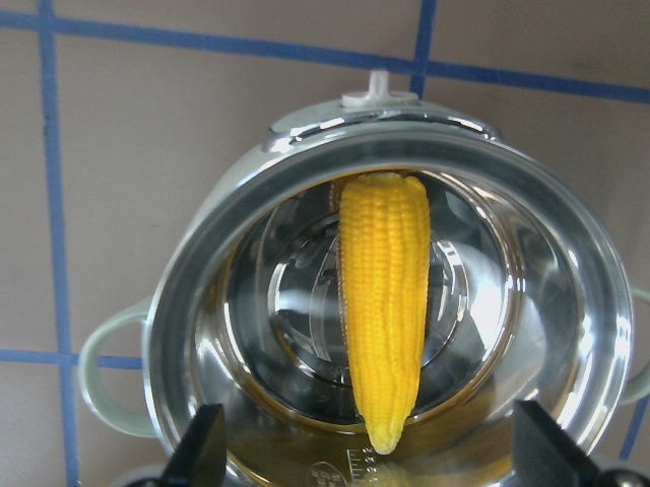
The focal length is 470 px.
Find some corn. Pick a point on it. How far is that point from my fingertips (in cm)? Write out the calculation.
Where the fingertips would meet: pixel (364, 413), depth ≈ 16.0 cm
Corn: pixel (384, 227), depth ≈ 23.9 cm
Ahead = object depth - fingertip depth = 23.9 - 16.0 = 7.9 cm
Right of the fingertips ≈ 1.6 cm
Down from the fingertips ≈ -6.6 cm
Distance = √(ahead² + right² + down²) = √(7.9² + 1.6² + (-6.6)²) = 10.4 cm
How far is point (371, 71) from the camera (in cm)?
30.5
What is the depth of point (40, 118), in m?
0.300
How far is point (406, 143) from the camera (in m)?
0.197
